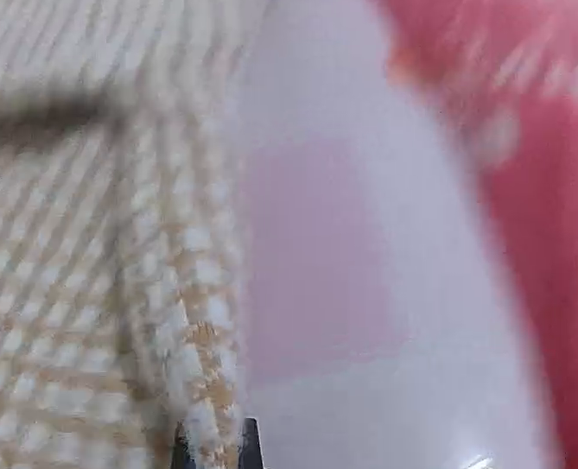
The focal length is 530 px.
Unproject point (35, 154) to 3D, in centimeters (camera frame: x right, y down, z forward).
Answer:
(-11.0, -3.8, 21.7)

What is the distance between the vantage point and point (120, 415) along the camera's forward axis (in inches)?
5.58

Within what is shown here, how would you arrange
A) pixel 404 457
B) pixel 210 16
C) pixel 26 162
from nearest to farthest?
pixel 404 457, pixel 26 162, pixel 210 16

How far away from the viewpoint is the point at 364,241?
7.47 inches

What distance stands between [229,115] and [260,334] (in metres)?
0.098

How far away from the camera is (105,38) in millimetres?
245

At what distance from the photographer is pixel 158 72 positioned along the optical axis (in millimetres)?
223

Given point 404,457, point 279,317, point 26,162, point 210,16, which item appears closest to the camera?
point 404,457

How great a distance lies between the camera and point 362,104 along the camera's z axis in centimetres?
23.6

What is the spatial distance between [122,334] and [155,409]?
0.028 m

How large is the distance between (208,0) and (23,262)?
0.177 meters

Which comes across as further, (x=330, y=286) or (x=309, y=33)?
(x=309, y=33)

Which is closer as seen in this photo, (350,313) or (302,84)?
(350,313)

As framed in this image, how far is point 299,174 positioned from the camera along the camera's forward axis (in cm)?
20.6

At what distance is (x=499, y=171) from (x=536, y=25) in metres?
0.106

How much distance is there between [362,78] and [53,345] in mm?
181

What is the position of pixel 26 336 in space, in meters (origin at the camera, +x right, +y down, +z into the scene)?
(-0.087, 0.032, 0.161)

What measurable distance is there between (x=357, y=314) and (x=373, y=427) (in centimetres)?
3.9

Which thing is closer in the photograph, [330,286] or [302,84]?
[330,286]

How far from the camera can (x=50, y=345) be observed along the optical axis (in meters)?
0.158

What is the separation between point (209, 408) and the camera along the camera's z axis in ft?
0.383

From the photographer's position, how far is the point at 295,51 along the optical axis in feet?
0.840

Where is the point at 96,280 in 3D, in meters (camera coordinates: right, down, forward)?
(-0.065, 0.015, 0.172)
